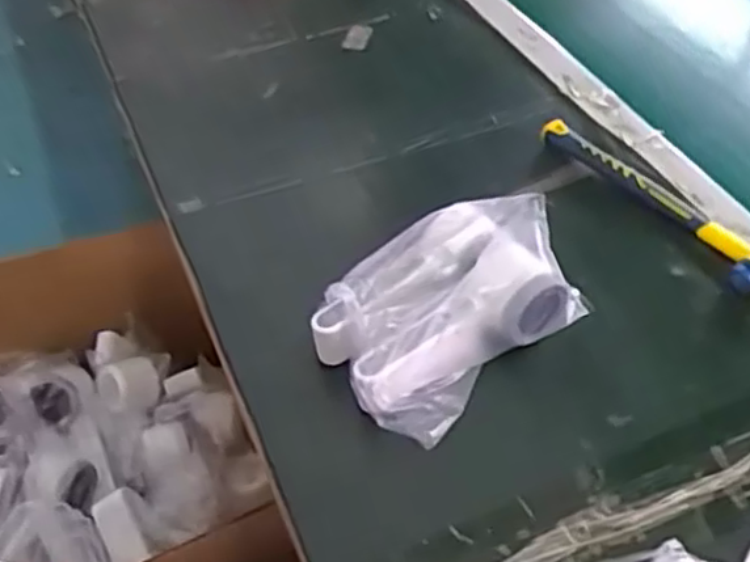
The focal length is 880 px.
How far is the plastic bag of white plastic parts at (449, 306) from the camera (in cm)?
62.6
